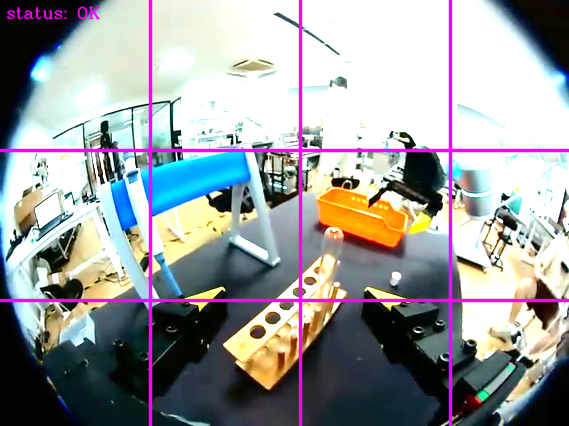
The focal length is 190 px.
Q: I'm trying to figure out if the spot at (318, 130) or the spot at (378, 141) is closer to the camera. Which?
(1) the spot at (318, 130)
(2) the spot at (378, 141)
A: 2
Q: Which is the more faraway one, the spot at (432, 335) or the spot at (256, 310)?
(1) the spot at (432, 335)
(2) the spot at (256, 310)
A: 2
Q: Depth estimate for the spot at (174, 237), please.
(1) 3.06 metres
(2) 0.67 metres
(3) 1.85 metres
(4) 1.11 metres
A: 3
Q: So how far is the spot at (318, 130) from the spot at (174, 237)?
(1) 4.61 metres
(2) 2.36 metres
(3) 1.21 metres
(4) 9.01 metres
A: 1
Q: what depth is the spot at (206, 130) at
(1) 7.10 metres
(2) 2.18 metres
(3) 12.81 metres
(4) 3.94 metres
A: 4
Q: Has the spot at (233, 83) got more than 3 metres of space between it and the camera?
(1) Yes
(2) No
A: 1
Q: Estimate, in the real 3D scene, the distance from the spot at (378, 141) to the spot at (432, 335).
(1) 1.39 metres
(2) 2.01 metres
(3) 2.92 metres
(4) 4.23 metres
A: 4
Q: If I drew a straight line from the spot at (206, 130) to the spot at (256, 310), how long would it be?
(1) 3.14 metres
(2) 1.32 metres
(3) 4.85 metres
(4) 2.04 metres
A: 3
